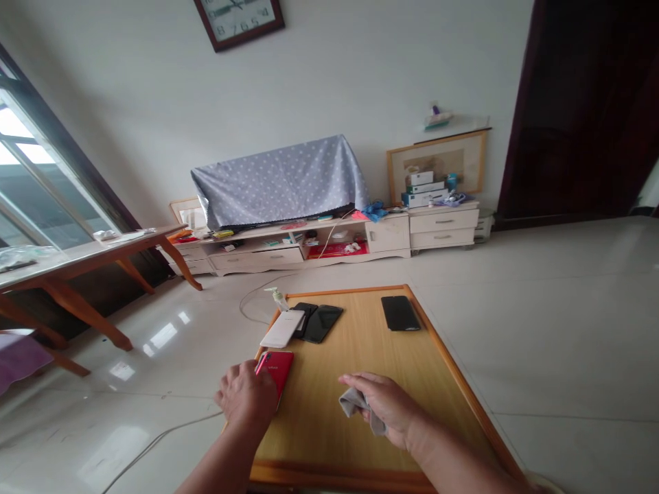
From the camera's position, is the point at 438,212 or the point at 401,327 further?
the point at 438,212

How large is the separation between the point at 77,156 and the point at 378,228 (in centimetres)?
296.9

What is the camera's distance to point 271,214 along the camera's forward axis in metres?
1.974

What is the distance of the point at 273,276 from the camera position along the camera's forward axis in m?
2.126

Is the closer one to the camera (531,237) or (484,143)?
(484,143)

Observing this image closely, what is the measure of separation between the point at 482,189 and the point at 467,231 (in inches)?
20.35

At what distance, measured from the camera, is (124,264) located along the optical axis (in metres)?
2.055

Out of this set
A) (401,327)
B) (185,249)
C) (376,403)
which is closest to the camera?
(376,403)

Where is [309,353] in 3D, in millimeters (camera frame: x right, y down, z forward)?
(-50, 339, 511)

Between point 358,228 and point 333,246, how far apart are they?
376 mm

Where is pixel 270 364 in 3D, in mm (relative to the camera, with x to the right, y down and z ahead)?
(-136, 357, 476)

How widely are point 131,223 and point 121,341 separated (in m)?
1.783

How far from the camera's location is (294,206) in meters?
1.916

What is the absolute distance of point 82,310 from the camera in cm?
123.5

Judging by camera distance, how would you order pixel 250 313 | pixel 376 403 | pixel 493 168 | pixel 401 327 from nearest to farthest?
pixel 376 403, pixel 401 327, pixel 250 313, pixel 493 168

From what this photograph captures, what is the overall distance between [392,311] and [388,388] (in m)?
0.287

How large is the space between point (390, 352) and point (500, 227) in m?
2.300

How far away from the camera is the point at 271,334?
0.563 m

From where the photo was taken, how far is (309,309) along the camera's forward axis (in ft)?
2.190

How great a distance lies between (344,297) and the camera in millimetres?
723

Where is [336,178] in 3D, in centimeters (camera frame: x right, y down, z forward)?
(4.5, -70.9, 175.5)

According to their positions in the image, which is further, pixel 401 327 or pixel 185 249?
pixel 185 249

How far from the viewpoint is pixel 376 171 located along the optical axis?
6.700 ft
